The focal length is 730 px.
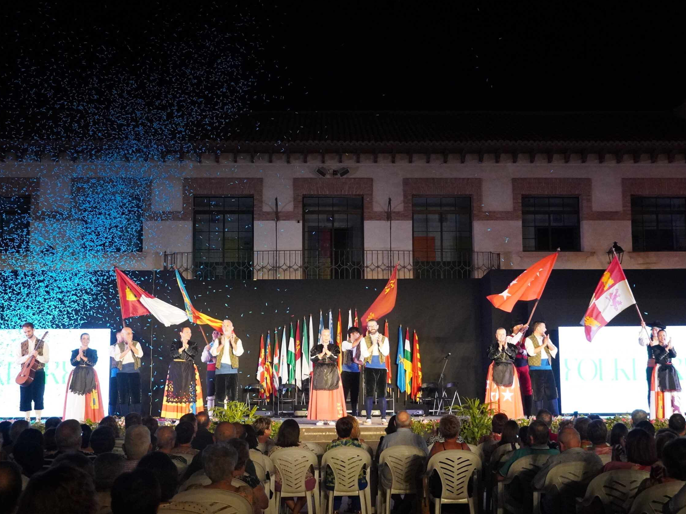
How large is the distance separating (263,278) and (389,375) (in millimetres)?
3563

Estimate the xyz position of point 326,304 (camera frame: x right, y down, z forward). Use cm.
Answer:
(-34, 97, 1500)

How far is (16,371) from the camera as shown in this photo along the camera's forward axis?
13.2 meters

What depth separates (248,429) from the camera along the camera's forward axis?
599 centimetres

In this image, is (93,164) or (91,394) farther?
(93,164)

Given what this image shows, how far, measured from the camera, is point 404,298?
15.0m

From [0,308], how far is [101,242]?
97.6 inches

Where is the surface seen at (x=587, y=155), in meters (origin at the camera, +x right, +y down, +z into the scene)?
(5.54, -2.30, 16.49)

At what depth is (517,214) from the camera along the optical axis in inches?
644

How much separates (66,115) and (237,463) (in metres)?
15.1

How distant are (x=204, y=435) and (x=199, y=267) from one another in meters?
10.4

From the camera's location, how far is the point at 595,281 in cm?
1441

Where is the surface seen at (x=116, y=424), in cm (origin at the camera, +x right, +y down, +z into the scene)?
(-207, 153, 669)

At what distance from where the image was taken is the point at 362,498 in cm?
606

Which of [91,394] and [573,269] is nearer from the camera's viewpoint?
[91,394]

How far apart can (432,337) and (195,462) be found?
10369mm

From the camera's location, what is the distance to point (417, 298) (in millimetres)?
15020

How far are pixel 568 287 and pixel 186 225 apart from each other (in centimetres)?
818

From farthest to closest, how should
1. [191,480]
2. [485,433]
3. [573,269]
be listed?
[573,269] > [485,433] > [191,480]

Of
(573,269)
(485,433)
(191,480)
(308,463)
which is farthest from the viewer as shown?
(573,269)

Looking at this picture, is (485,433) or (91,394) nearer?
(485,433)

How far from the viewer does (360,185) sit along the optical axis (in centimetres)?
1647

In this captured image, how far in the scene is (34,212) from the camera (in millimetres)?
16033
